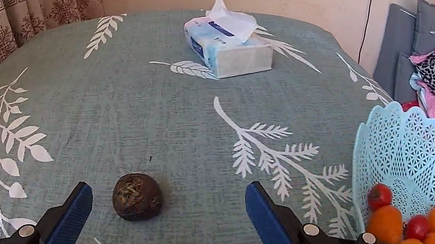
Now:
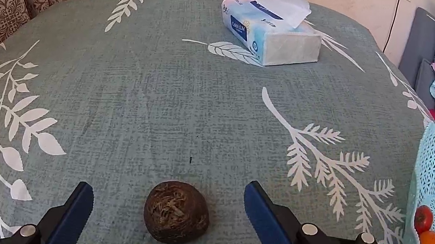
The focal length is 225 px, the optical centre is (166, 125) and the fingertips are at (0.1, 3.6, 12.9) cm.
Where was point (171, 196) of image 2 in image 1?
[131, 183]
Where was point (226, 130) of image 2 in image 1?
[181, 134]
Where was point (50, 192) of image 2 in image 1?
[41, 190]
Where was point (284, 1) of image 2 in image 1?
[237, 19]
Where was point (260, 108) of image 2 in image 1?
[211, 114]
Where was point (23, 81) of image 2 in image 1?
[16, 104]
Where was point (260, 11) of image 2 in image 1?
[215, 30]
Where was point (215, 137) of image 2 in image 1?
[171, 140]
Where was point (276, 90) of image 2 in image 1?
[227, 98]
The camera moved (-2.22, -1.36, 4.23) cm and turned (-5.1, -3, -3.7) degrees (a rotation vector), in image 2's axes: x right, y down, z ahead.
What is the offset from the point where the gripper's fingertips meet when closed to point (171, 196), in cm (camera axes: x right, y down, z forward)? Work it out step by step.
Match in image 1: (131, 183)
Lens distortion: small
With the camera's turn undone = (131, 183) rotated by (5.1, 3, 3.7) degrees = (141, 160)
Shift in y = 160 − 196 = -36 px
Pixels from centre = 160 − 125 = 35 px
Depth = (focal length × move down − pixels from centre × move ahead) / shift = (225 × (-1.36) − 35 × 4.23) / (-36) = (-306 − 148.05) / (-36) = -454.05 / (-36) = 12.6 cm
Right of the camera = (x − centre x) × depth / focal length = (171 − 166) × 12.6 / 225 = 0.3 cm
Down from the camera = (y − centre y) × depth / focal length = (196 − 125) × 12.6 / 225 = 4.0 cm
Offset = (right, down, depth) − fingertips = (0.3, 4.0, 12.6) − (0.1, 3.6, 12.9) = (0.2, 0.4, -0.3) cm
Is that point where the fingertips would close? yes
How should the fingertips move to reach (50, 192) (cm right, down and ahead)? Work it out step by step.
Match in image 1: (41, 190)
Lens distortion: significant, but it mostly cancels in the depth
With the camera's turn undone = (41, 190) rotated by (5.1, 3, 3.7) degrees = (55, 160)
Shift in y = 160 − 192 = -32 px
Pixels from centre = 160 − 125 = 35 px
Depth = (focal length × move down − pixels from centre × move ahead) / shift = (225 × (-1.36) − 35 × 4.23) / (-32) = (-306 − 148.05) / (-32) = -454.05 / (-32) = 14.2 cm
Right of the camera ≈ -8.5 cm
Down from the camera ≈ 4.9 cm
Offset = (right, down, depth) − fingertips = (-8.5, 4.9, 14.2) − (0.1, 3.6, 12.9) = (-8.6, 1.3, 1.3) cm
Is that point where the fingertips would close? no
